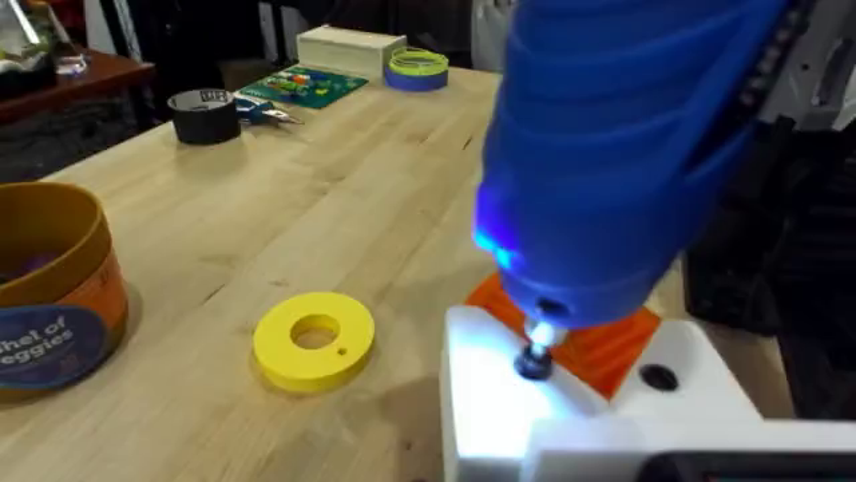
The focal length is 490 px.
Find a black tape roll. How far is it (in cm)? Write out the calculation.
Pixel: (207, 113)
Edge pixels: (174, 124), (236, 108)
Apparent size = sqrt((236 - 174)^2 + (124 - 108)^2) = 64 px
True size: about 8.2 cm
Depth = focal length * true size / apparent size = 490 * 8.2 / 64 = 62.8 cm
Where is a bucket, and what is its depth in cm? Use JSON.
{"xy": [54, 287], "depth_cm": 29.5}
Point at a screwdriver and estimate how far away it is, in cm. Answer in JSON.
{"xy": [629, 149], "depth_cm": 10.2}
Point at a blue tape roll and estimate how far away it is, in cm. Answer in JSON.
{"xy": [417, 82], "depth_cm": 86.1}
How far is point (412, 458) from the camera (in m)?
0.304
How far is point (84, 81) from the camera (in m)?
1.186
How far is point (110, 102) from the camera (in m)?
3.278
